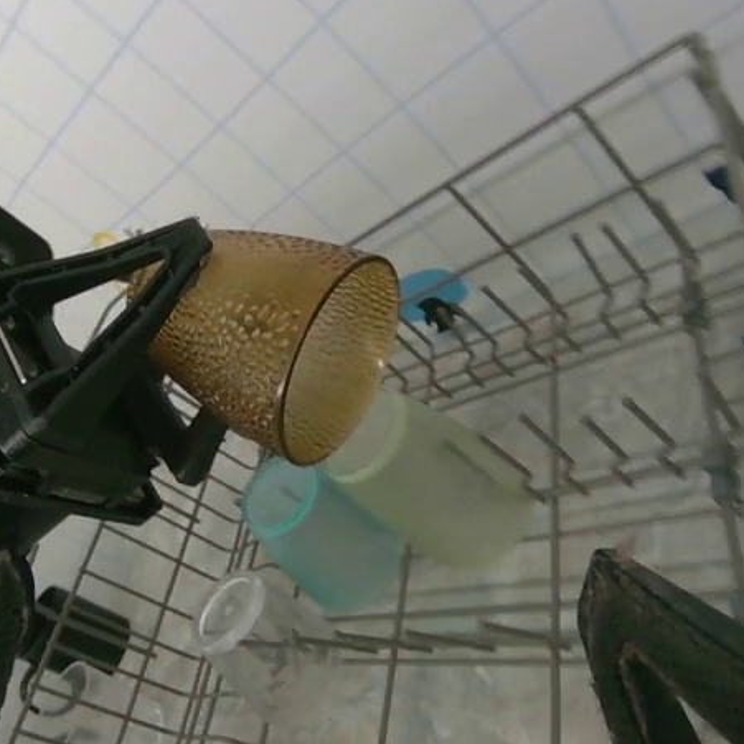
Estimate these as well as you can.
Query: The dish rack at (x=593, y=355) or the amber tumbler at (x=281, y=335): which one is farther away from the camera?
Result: dish rack
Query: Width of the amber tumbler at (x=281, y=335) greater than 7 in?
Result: No.
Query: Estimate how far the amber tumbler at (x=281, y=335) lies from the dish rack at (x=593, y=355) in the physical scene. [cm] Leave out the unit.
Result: 34.5
